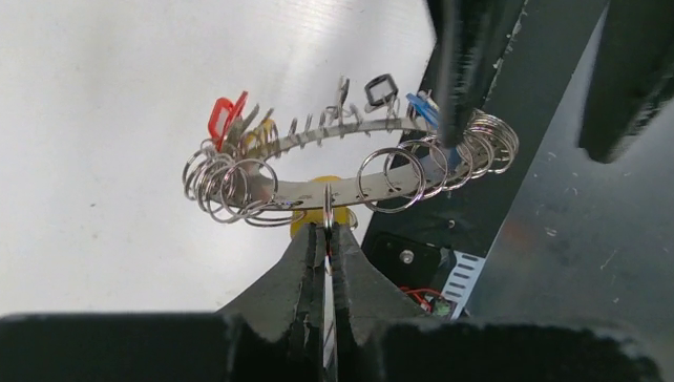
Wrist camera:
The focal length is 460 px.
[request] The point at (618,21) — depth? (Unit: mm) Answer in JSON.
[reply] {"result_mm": 94}
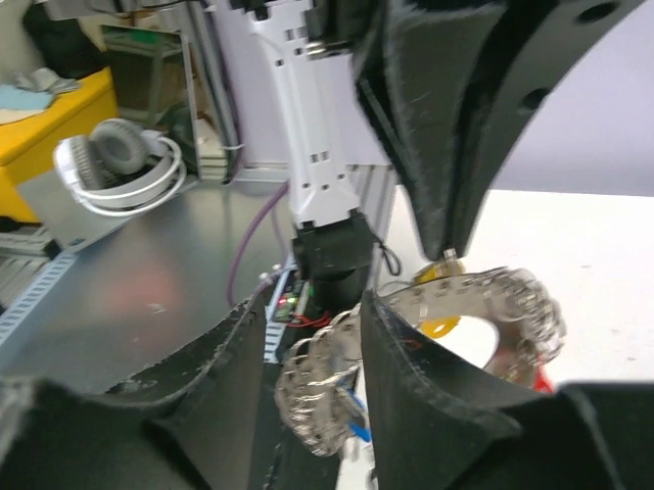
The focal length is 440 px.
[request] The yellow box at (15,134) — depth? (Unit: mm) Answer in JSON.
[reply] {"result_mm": 2081}
